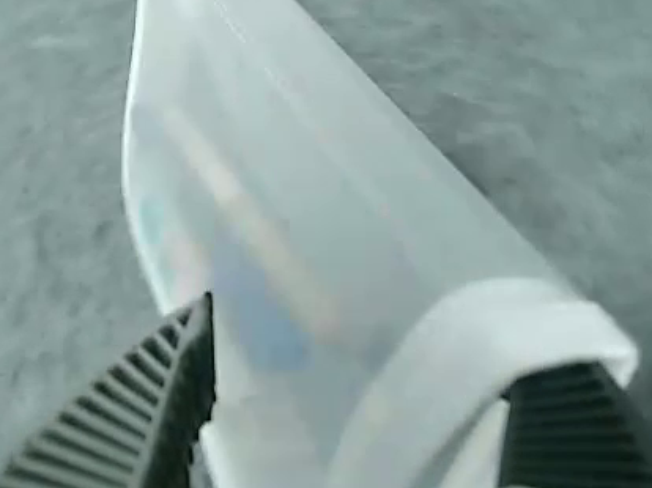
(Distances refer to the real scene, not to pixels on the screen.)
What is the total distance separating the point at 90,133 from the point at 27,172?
1.32 inches

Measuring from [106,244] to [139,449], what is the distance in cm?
22.6

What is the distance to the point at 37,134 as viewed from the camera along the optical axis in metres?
0.325

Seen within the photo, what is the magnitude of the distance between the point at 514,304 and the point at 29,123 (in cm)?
28.1

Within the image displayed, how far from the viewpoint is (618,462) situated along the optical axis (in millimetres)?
89

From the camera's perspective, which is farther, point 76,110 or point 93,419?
point 76,110

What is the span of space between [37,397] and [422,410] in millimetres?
212

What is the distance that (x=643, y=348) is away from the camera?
10.02 inches

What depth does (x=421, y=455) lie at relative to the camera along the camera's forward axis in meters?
0.116

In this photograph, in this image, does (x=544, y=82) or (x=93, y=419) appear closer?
(x=93, y=419)

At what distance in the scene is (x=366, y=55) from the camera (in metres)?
0.314

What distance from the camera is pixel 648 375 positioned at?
25.2 cm

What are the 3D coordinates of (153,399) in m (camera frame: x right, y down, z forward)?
(-0.024, 0.021, 0.099)

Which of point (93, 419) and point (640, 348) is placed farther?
point (640, 348)

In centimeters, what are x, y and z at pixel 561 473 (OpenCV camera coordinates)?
(2.7, 2.7, 8.7)

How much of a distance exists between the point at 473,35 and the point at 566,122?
56mm

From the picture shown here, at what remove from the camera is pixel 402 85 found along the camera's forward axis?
0.297 meters

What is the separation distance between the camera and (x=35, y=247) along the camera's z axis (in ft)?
1.002

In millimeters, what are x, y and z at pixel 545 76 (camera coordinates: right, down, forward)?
(88, -68, 288)

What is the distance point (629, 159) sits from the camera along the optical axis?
27.3 cm

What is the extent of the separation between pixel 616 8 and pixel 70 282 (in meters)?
0.255
